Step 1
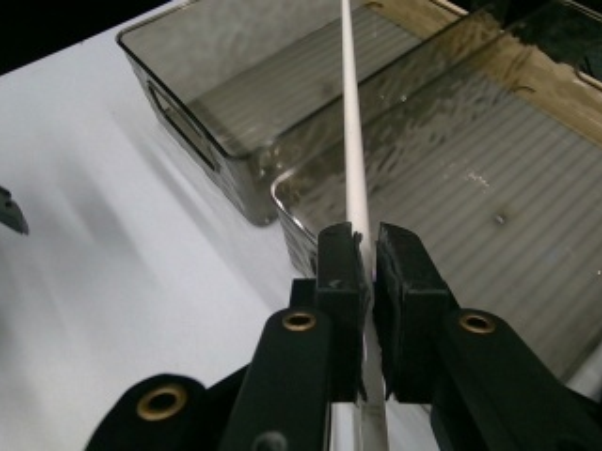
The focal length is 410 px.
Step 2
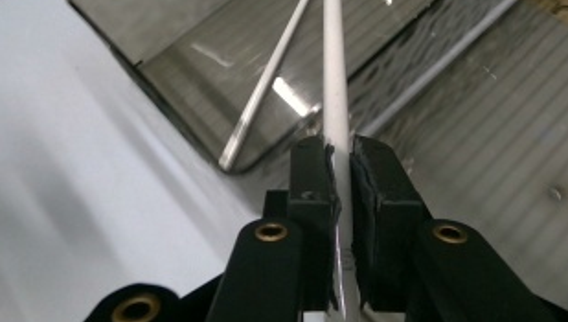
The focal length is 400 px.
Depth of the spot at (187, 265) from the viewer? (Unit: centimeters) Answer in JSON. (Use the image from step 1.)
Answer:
{"result_cm": 28.0}
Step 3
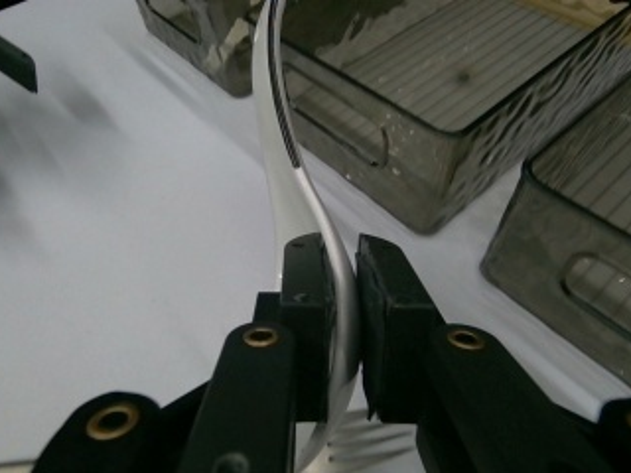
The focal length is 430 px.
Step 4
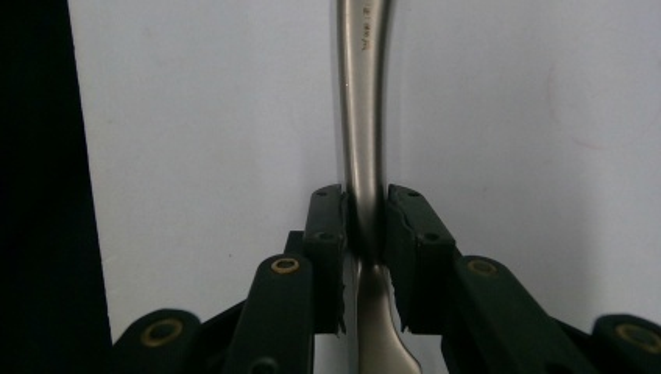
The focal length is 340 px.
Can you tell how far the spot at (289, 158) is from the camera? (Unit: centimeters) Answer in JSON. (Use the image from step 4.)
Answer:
{"result_cm": 10.6}
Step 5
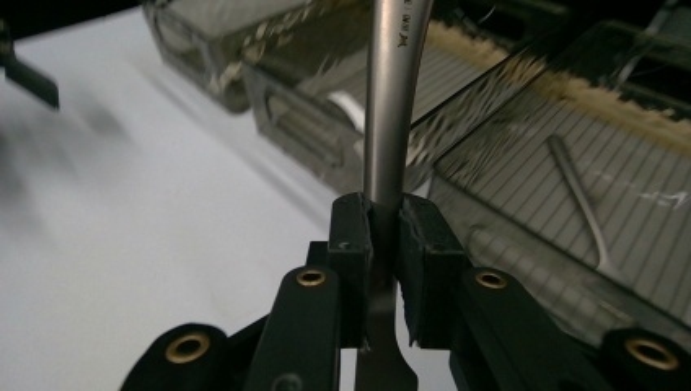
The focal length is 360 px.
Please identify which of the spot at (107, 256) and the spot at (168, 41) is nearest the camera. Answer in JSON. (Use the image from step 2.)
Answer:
{"result": "spot at (107, 256)"}
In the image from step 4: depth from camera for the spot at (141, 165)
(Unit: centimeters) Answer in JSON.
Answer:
{"result_cm": 10.4}
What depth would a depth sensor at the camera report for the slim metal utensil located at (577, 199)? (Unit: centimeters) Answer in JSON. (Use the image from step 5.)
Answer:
{"result_cm": 27.0}
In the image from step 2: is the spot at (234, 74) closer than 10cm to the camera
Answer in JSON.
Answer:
{"result": false}
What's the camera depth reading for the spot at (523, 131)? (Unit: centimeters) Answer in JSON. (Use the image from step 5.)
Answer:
{"result_cm": 31.2}
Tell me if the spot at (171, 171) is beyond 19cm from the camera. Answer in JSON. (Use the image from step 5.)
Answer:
{"result": true}
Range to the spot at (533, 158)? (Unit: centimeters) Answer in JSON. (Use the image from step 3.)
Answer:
{"result_cm": 16.8}
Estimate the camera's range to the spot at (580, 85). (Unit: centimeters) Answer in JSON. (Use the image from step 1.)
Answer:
{"result_cm": 29.8}
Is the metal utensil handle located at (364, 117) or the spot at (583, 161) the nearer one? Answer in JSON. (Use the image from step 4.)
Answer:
{"result": "metal utensil handle located at (364, 117)"}
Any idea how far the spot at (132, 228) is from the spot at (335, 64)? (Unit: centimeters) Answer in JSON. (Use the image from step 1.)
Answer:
{"result_cm": 22.5}
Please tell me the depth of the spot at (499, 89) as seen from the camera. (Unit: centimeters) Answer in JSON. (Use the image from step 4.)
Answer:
{"result_cm": 10.9}
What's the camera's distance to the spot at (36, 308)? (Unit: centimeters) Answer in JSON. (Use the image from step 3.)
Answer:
{"result_cm": 23.4}
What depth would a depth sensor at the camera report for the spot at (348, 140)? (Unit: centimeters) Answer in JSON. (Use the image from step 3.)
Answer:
{"result_cm": 23.9}
